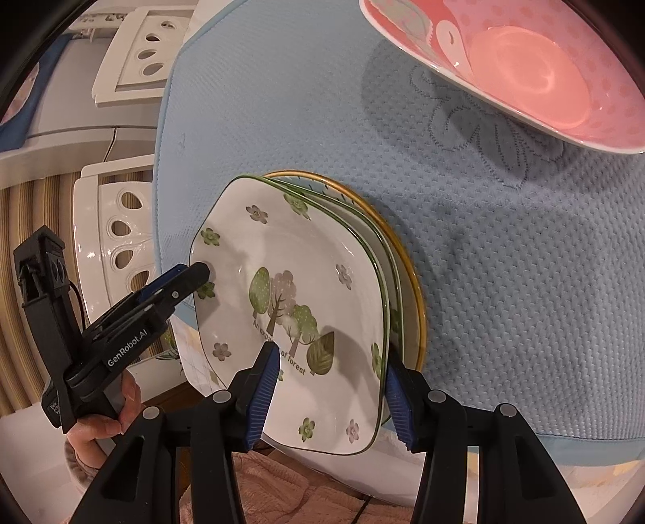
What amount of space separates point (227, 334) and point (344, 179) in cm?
14.4

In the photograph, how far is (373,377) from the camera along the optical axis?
0.11 m

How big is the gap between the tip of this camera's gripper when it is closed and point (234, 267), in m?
0.09

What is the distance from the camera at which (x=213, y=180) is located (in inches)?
9.02

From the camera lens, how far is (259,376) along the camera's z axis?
0.09m

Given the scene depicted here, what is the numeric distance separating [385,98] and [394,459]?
29.5 centimetres

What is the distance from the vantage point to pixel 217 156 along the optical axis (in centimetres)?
21.7

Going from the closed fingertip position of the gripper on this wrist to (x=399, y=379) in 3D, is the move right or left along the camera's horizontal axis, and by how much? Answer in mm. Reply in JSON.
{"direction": "right", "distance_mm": 31}

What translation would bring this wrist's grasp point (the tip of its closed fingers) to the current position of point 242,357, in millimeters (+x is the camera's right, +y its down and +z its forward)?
(-62, 27, 52)

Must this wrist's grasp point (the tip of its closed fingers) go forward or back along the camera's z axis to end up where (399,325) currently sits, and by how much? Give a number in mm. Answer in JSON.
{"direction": "back", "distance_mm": 22}

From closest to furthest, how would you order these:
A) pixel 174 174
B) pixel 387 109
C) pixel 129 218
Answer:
pixel 387 109, pixel 174 174, pixel 129 218

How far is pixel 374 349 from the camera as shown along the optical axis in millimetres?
107

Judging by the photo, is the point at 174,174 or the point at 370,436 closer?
the point at 370,436

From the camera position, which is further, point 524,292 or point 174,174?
point 174,174

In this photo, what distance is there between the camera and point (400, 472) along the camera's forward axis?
181 mm

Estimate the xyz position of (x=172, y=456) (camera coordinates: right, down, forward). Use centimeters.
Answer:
(-4.7, 5.7, 5.3)

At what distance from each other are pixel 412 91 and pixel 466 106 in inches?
1.36

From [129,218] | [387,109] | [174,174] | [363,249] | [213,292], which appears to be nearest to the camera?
[363,249]

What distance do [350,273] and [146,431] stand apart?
0.11 meters

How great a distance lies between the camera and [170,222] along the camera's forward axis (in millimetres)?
311

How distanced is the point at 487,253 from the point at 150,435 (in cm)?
16.9

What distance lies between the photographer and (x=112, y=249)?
0.34 metres

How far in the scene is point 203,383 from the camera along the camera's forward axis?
14.74 inches

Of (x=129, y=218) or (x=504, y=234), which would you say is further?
(x=129, y=218)

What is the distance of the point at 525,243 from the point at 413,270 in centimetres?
6.9

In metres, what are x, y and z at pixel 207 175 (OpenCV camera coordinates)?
(-0.124, -0.113, 0.236)

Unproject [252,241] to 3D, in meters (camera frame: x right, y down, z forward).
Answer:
(-0.045, -0.024, 0.159)
